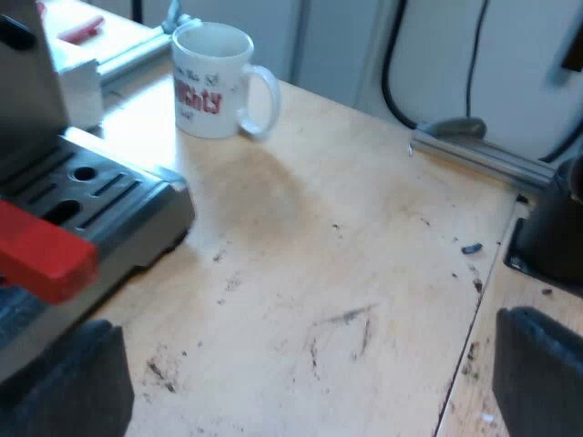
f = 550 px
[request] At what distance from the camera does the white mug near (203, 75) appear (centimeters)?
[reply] around 54.8 cm
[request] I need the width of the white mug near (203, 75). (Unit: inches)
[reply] around 4.1 in
